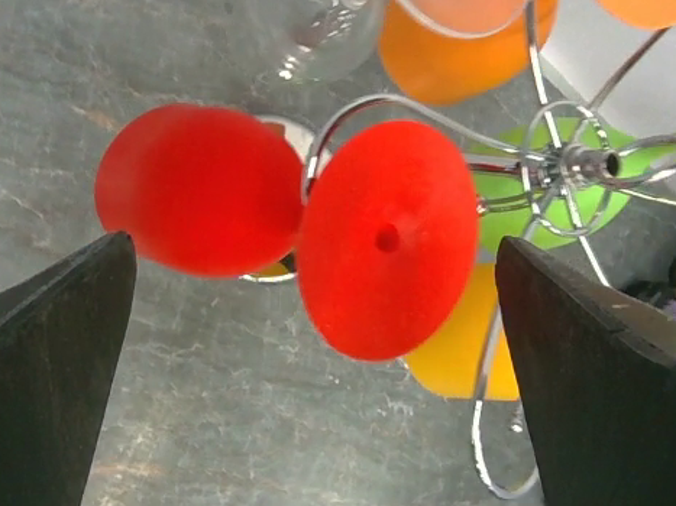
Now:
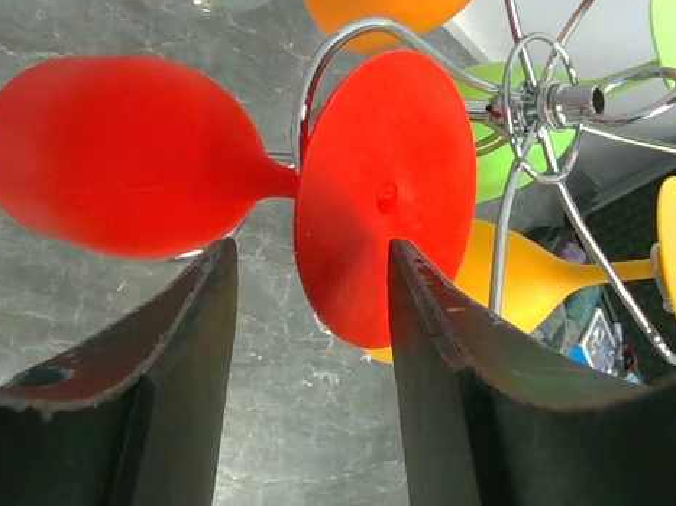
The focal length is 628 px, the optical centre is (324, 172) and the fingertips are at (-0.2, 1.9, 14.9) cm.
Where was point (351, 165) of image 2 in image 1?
[353, 211]
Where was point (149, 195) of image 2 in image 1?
[210, 225]
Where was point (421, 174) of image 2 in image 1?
[419, 222]
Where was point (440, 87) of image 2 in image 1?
[439, 149]
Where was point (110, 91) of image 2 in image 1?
[189, 139]
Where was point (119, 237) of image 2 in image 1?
[187, 257]
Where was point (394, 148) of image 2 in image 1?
[393, 199]
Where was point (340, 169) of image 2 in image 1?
[343, 214]
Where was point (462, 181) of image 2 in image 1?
[458, 231]
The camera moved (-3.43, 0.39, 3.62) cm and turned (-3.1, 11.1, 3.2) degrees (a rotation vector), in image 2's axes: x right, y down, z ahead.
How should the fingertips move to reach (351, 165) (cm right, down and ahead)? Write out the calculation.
In image 1: (353, 211)
Lens distortion: small
With the camera's turn undone = (353, 211) rotated by (3.1, -11.1, -3.2) degrees = (232, 179)
Shift in x = 232 - 351 = -119 px
Pixels from centre = 232 - 324 = -92 px
Depth = (focal length × move right - pixels from centre × move ahead) / shift = (628 × (-3.43) - (-92) × 3.62) / (-119) = (-2154.04 - (-333.04)) / (-119) = -1821 / (-119) = 15.3 cm
Right of the camera = (x - centre x) × depth / focal length = (351 - 324) × 15.3 / 628 = 0.7 cm
Down from the camera = (y - centre y) × depth / focal length = (165 - 172) × 15.3 / 628 = -0.2 cm
Offset = (right, down, depth) - fingertips = (0.7, -0.2, 15.3) - (-0.2, 1.9, 14.9) = (0.9, -2.1, 0.4) cm
Is that point where the fingertips would close? no
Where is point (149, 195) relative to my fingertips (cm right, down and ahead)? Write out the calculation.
In image 1: (210, 225)
Lens distortion: small
With the camera's turn undone = (210, 225) rotated by (3.1, -11.1, -3.2) degrees = (81, 203)
Shift in x = 81 - 149 = -68 px
Pixels from centre = 81 - 324 = -243 px
Depth = (focal length × move right - pixels from centre × move ahead) / shift = (628 × (-3.43) - (-243) × 3.62) / (-68) = (-2154.04 - (-879.66)) / (-68) = -1274.38 / (-68) = 18.7 cm
Right of the camera = (x - centre x) × depth / focal length = (149 - 324) × 18.7 / 628 = -5.2 cm
Down from the camera = (y - centre y) × depth / focal length = (195 - 172) × 18.7 / 628 = 0.7 cm
Offset = (right, down, depth) - fingertips = (-5.2, 0.7, 18.7) - (-0.2, 1.9, 14.9) = (-5.0, -1.2, 3.8) cm
Is that point where the fingertips would close? no
